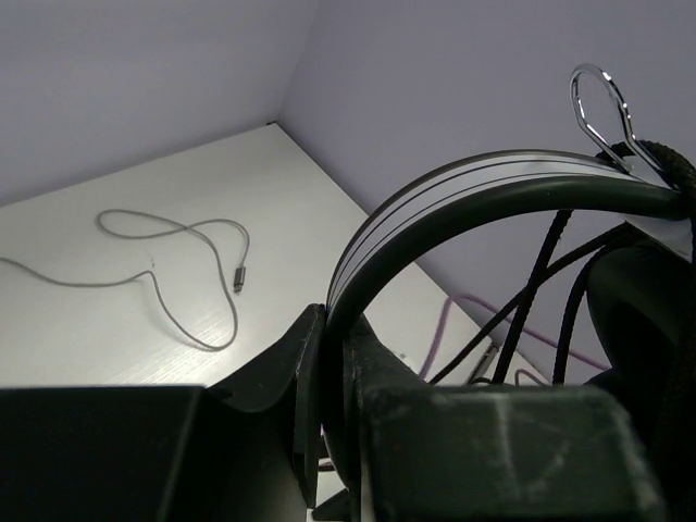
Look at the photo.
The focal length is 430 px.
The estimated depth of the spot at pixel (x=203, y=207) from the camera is 78 centimeters.
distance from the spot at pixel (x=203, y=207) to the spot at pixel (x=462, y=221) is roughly 74 centimeters
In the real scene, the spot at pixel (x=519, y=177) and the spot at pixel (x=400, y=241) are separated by 3 centimeters, point to point.
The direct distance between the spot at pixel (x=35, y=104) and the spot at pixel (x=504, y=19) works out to 68 centimeters.
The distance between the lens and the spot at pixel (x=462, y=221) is 10 centimeters.
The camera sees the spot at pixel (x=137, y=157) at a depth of 76 centimeters.
